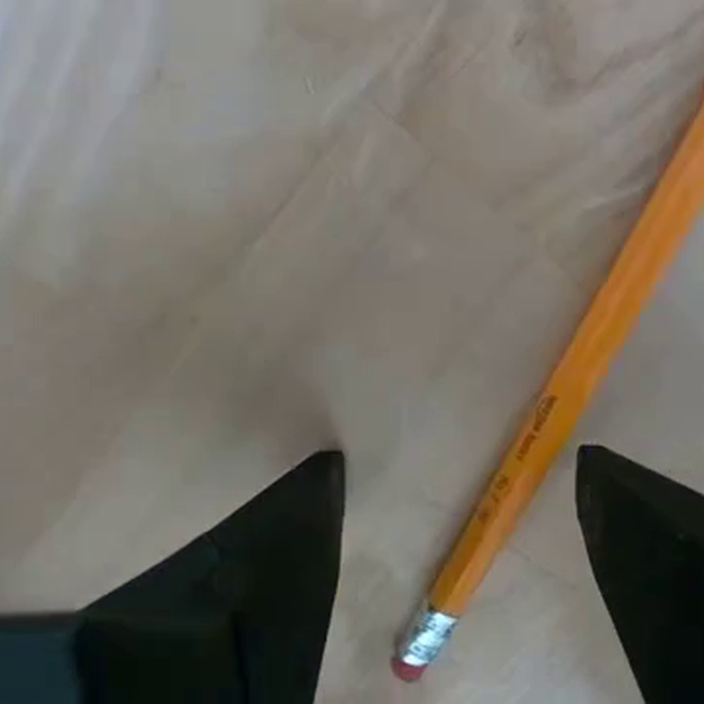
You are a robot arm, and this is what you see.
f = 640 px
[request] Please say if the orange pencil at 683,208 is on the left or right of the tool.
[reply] Right
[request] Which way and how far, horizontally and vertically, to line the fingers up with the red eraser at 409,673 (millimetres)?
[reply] Left by 7 millimetres, then down by 41 millimetres
